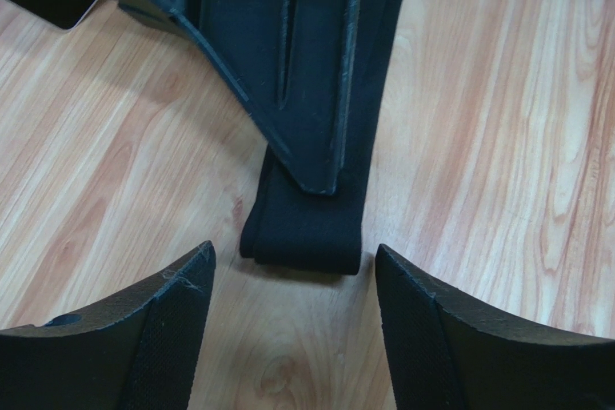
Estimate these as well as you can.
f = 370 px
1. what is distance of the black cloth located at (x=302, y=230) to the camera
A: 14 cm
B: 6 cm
A
